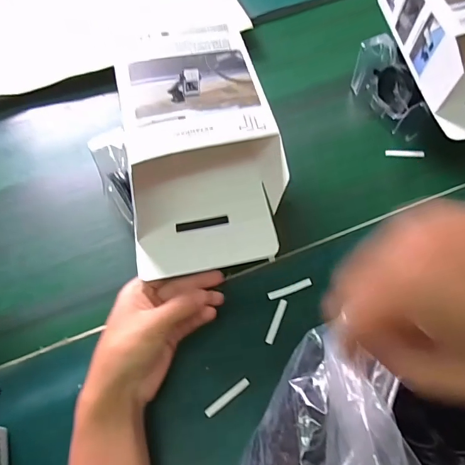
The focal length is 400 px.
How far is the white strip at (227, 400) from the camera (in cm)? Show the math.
Opposite edges: (205, 415), (248, 380)
True size ≈ 5.0 cm
Size in the image = sqrt((248 - 205)^2 + (415 - 380)^2) = 55 px
Depth = focal length * true size / size in the image = 400 * 5.0 / 55 = 36.4 cm
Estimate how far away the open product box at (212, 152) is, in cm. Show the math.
Opposite edges: (192, 29), (218, 269)
True size ≈ 23.6 cm
Size in the image = sqrt((218 - 192)^2 + (269 - 29)^2) = 241 px
Depth = focal length * true size / size in the image = 400 * 23.6 / 241 = 39.2 cm
